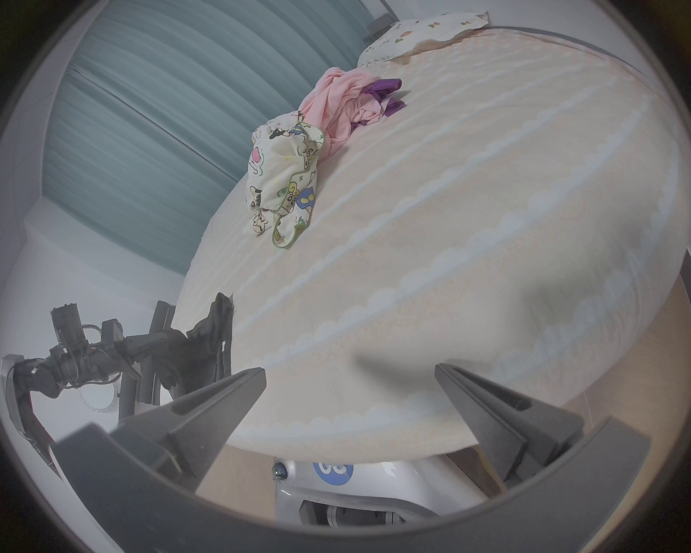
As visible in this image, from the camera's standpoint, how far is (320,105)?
263mm

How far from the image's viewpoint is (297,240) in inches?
10.07

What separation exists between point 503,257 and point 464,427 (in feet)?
0.345

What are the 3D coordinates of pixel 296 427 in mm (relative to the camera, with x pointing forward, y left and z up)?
(136, 44, -134)

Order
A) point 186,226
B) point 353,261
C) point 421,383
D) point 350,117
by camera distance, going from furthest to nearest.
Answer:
point 186,226, point 350,117, point 353,261, point 421,383

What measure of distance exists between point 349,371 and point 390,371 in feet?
0.108

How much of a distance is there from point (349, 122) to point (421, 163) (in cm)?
22.8

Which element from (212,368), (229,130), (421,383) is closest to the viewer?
(421,383)

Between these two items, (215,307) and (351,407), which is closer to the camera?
(351,407)

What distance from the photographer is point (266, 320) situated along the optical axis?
22.6 centimetres

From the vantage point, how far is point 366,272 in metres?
0.161

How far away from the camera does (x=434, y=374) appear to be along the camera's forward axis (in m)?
0.098

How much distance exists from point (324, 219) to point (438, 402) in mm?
225

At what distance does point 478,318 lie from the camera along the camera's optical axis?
95mm

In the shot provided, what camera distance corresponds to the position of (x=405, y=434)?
0.298ft

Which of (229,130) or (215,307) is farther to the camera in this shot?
(229,130)

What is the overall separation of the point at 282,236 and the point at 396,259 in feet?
0.597

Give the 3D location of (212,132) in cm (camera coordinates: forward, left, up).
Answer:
(101.7, 103.4, 112.2)

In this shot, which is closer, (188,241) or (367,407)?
(367,407)

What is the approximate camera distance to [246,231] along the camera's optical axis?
349 mm

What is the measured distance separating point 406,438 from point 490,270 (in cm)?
11.7

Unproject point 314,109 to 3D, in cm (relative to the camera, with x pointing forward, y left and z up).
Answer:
(26.9, 5.7, 30.9)

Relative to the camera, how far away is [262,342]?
21.3 centimetres
